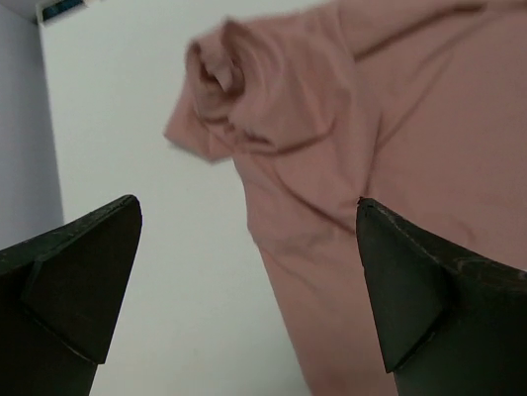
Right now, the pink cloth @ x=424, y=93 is 12 in from the gripper tips.
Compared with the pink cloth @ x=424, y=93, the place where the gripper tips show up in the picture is lower.
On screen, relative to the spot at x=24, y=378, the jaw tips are higher.
